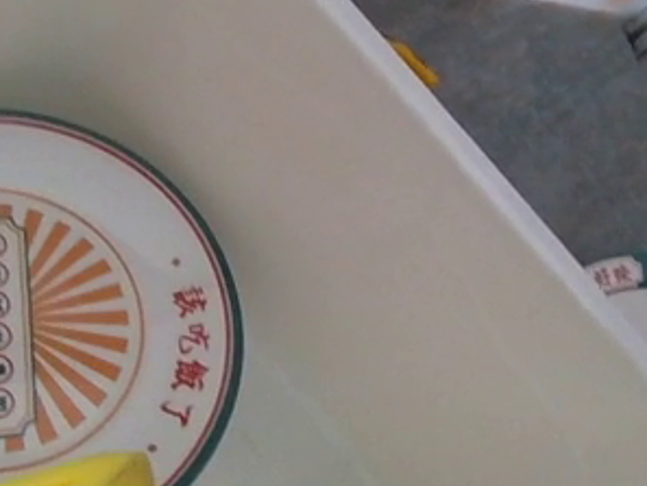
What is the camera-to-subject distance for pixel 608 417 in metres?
0.329

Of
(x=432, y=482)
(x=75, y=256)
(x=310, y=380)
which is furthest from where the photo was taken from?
(x=310, y=380)

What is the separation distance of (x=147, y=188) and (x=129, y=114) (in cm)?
3.8

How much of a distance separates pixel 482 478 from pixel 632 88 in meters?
0.481

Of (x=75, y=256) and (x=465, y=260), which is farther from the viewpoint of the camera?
(x=75, y=256)

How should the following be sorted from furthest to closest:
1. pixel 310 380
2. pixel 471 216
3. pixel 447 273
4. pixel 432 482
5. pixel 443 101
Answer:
pixel 443 101
pixel 310 380
pixel 432 482
pixel 447 273
pixel 471 216

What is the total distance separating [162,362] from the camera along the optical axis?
372 millimetres

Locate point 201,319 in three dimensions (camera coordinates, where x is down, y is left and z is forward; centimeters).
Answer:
(3.2, 5.2, 38.2)

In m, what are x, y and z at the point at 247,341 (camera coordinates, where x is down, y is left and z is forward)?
(0.049, 0.037, 0.443)

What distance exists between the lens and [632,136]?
71.1 cm

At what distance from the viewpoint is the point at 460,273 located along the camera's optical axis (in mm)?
341

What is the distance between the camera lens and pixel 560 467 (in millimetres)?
351

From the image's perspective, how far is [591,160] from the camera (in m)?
0.664

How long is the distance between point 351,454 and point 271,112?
0.604ft

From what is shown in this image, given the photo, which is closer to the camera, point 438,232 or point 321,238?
point 438,232

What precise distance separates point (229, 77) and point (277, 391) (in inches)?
6.48

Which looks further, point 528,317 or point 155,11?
point 155,11

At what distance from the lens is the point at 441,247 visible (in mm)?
340

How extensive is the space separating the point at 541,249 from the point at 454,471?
132 mm

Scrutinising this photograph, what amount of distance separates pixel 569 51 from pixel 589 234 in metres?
0.185

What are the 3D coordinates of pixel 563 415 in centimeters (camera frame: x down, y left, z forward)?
(6.9, -9.7, 34.3)

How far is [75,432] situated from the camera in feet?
1.133

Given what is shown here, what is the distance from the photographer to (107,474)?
3.41 inches
